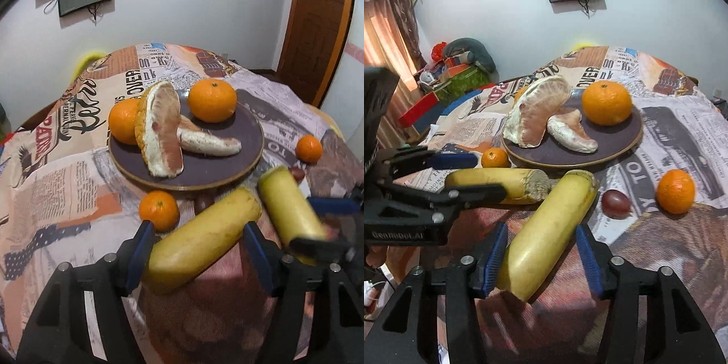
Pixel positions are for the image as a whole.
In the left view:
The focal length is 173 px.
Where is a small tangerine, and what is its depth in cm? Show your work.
Position in the image: (158, 210)
Opposite edges: (142, 197), (177, 222)
Size in the image = sqrt((177 - 142)^2 + (222 - 197)^2) = 43 px
Physical size ≈ 3.5 cm
Distance from the camera = focal length * physical size / size in the image = 173 * 3.5 / 43 = 14.1 cm
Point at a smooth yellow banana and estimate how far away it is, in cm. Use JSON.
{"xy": [200, 240], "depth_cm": 10.9}
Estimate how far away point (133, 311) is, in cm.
9.5
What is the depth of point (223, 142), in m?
0.181
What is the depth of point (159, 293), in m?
0.098
